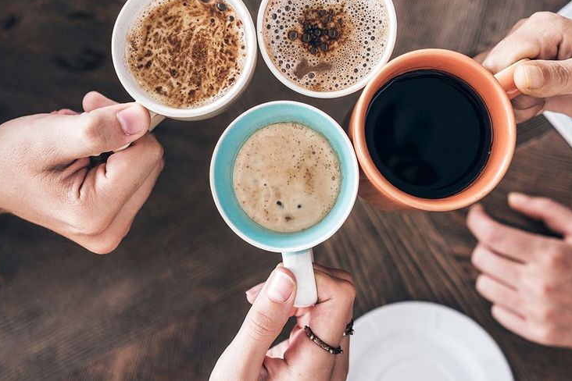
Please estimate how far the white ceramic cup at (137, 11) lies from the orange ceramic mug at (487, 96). Around 221 mm, point to point.
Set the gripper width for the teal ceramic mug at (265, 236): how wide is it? My estimate is 88 mm.
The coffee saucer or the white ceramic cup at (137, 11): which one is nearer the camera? That would be the white ceramic cup.
